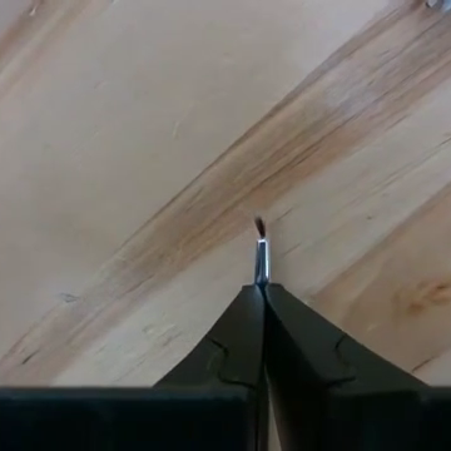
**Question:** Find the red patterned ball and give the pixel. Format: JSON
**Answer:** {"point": null}

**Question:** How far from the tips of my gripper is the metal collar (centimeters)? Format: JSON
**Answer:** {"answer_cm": 0.9}

